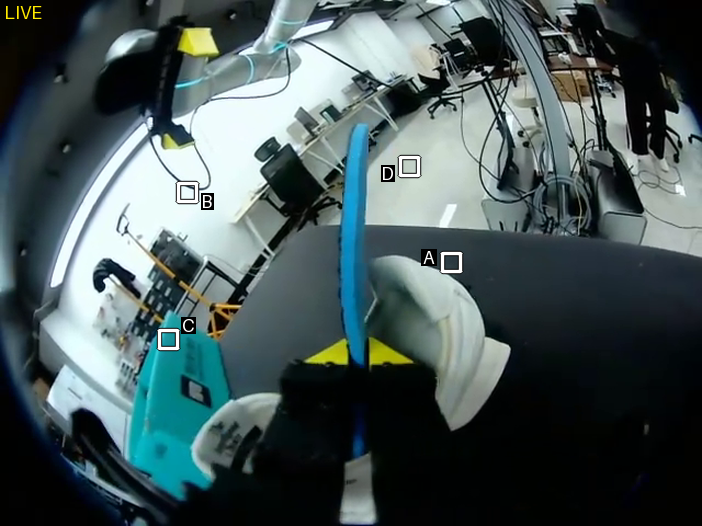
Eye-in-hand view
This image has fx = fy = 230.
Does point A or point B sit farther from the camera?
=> Point B.
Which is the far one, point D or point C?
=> Point D.
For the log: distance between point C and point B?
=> 287.3 cm.
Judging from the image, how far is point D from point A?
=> 236.8 cm.
